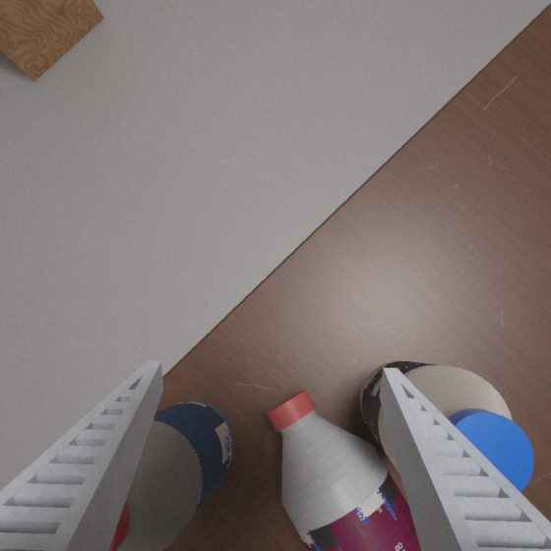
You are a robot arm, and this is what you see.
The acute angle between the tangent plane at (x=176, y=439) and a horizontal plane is 89°.
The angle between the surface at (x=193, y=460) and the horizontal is 90°.
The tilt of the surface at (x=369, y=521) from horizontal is 18°.
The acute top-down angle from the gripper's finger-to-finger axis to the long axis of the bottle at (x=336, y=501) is 58°.
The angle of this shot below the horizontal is 80°.
